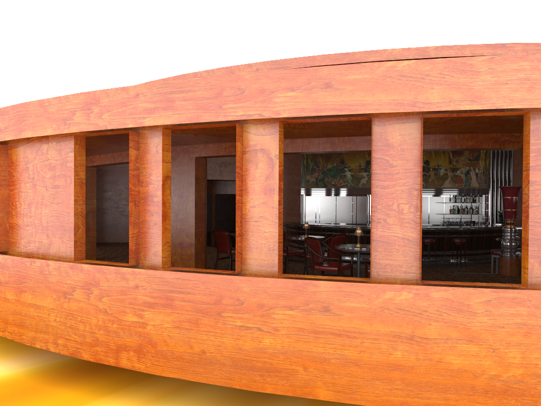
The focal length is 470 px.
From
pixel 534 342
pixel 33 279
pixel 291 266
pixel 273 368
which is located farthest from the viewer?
pixel 291 266

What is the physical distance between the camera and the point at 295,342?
4.24 meters

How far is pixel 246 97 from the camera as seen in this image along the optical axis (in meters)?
4.35

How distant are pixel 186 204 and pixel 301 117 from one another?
397 cm

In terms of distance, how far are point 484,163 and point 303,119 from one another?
42.9 feet

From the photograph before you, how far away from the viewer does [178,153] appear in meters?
7.99

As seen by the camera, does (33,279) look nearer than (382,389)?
No

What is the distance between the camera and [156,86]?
472 centimetres

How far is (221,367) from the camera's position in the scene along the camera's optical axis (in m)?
4.48

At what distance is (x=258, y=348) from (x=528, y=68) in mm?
3308

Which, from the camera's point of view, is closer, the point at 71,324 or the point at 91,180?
the point at 71,324

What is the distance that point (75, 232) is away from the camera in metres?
5.37

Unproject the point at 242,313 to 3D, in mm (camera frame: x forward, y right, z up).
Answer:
(4394, -265, -972)

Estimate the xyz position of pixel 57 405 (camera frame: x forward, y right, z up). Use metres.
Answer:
(5.05, -2.29, -2.11)

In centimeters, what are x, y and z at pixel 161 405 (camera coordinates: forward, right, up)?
(505, -118, -211)

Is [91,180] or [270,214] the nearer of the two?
[270,214]

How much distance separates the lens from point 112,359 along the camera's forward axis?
16.5 ft

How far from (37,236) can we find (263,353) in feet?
11.4

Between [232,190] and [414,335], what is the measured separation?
42.7ft

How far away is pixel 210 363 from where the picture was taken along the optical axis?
178 inches

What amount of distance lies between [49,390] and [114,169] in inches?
408

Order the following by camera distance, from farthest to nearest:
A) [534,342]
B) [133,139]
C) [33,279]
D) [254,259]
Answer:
[33,279], [133,139], [254,259], [534,342]

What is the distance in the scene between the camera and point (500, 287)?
4024mm
